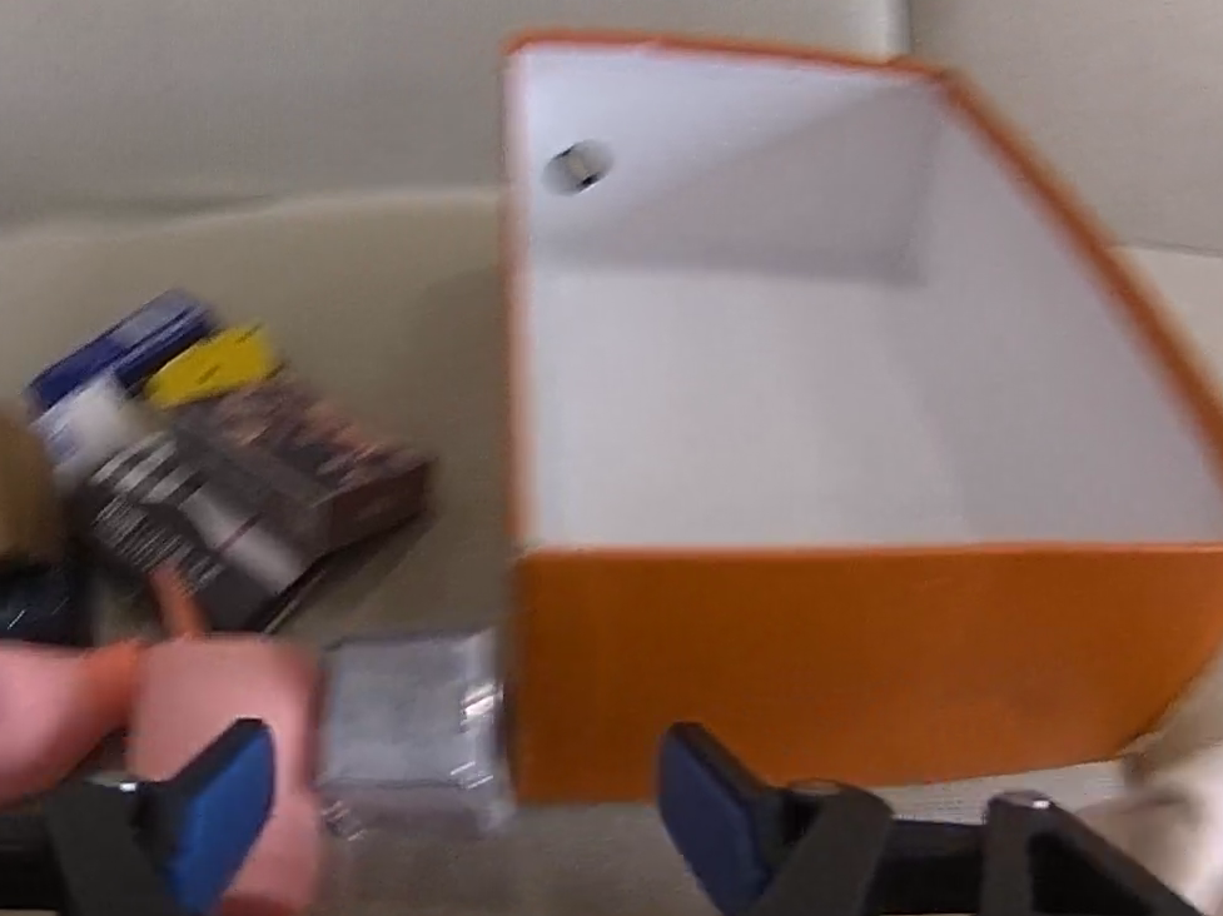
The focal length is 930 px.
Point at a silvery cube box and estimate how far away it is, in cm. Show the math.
Position in the image: (414, 725)
Edges: (405, 635), (419, 825)
Apparent span = √((419 − 405)² + (825 − 635)²) = 191 px
Physical span ≈ 4.9 cm
Distance = focal length × physical span / apparent span = 930 × 4.9 / 191 = 23.9 cm
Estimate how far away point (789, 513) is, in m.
0.33
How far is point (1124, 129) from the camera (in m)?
0.47
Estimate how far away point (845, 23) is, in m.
0.47
